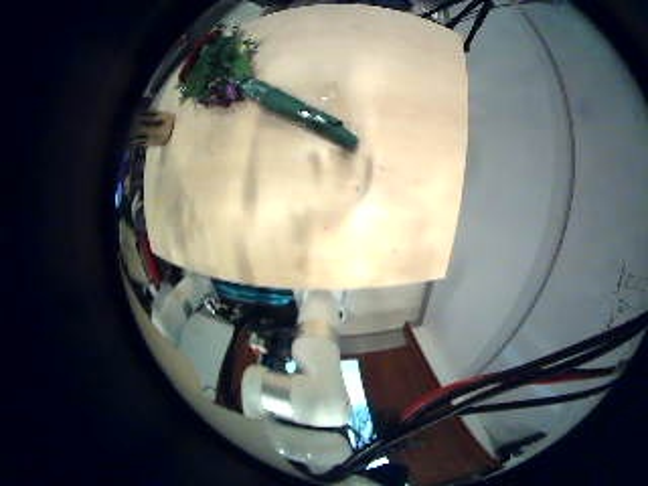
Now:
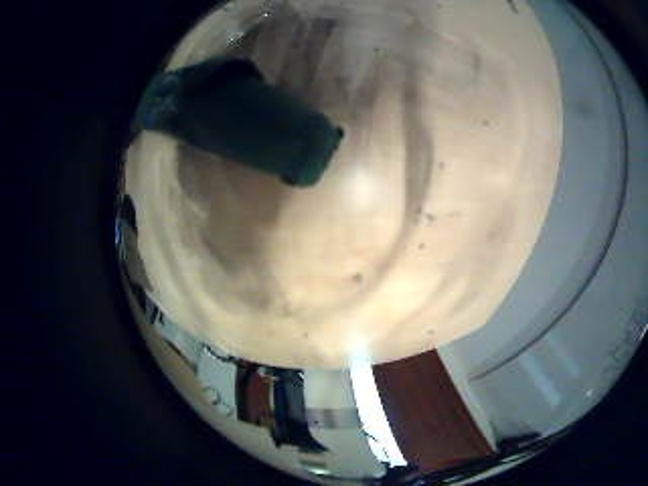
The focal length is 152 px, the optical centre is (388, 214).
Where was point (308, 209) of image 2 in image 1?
[346, 160]
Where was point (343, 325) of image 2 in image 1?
[345, 217]
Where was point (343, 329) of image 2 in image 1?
[345, 221]
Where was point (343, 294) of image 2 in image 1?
[349, 195]
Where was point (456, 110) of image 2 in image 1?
[390, 136]
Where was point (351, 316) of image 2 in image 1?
[350, 211]
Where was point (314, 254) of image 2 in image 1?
[344, 175]
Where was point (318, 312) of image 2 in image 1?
[337, 205]
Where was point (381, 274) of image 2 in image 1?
[365, 188]
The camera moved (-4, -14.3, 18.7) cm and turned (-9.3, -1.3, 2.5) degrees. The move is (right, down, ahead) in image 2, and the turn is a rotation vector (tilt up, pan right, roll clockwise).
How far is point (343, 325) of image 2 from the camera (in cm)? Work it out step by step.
Same point in image 1: (345, 217)
Lens distortion: too large to triangulate
Estimated depth ≈ 12.0 cm
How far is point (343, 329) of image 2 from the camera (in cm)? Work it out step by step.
Same point in image 1: (345, 221)
Lens distortion: too large to triangulate
Estimated depth ≈ 12.3 cm
